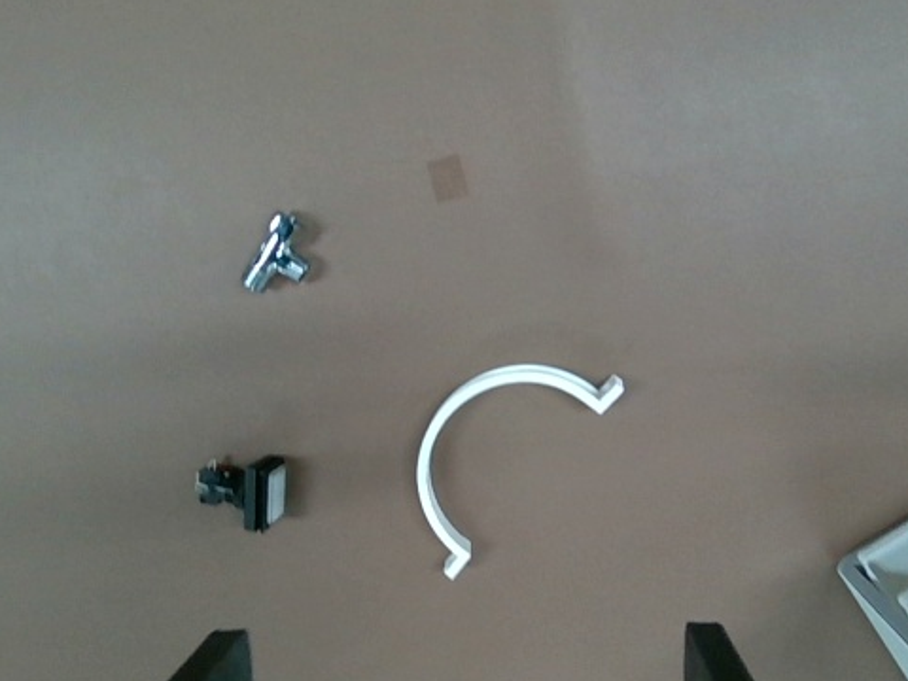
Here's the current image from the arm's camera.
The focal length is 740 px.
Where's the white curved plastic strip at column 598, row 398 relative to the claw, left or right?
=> right
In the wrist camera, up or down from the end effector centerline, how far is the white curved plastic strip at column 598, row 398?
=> 4mm up
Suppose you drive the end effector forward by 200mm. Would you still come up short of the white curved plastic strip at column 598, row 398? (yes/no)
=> yes
